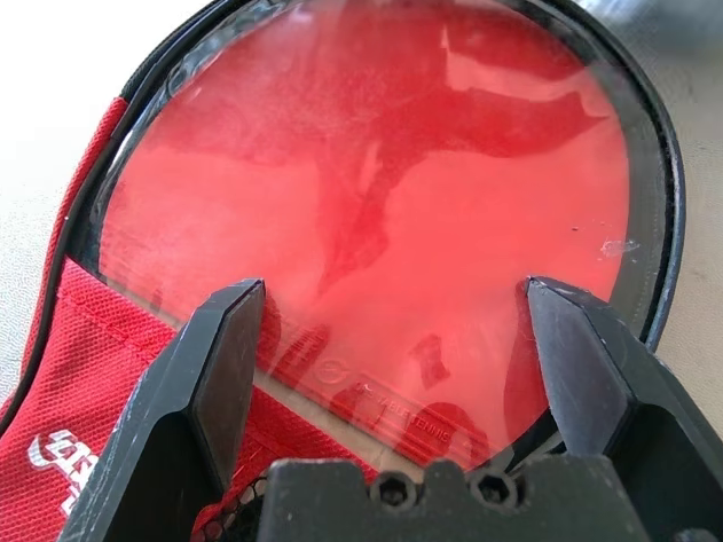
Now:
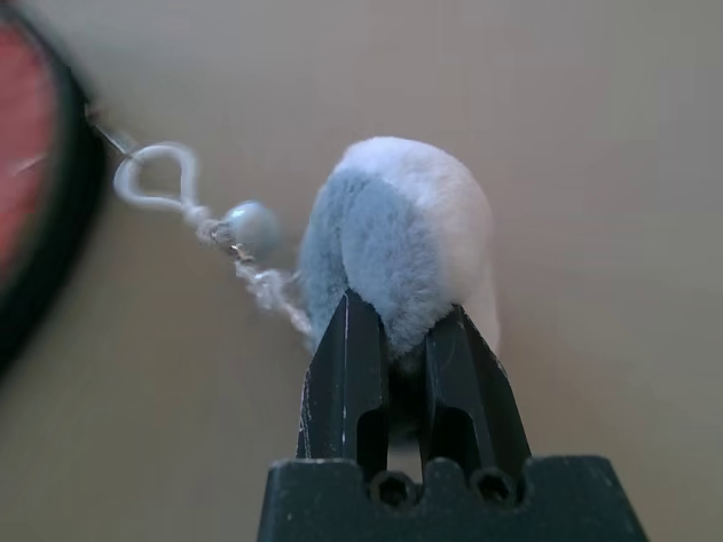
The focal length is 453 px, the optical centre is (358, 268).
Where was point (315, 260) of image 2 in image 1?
out of view
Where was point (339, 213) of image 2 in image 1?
out of view
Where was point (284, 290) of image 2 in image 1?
out of view
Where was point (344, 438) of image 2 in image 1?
on the gripper
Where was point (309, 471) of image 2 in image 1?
on the gripper
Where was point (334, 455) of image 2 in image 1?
on the gripper
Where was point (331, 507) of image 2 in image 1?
on the gripper
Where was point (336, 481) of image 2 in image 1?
on the gripper
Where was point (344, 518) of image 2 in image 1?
on the gripper
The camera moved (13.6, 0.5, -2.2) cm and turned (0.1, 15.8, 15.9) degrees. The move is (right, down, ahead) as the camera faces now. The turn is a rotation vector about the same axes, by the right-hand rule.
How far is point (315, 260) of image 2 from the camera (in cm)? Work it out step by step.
Match in image 1: out of view, so can't triangulate
Depth by eye ≈ 12.3 cm
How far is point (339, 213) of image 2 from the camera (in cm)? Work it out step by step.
Match in image 1: out of view, so can't triangulate
Depth by eye ≈ 11.7 cm
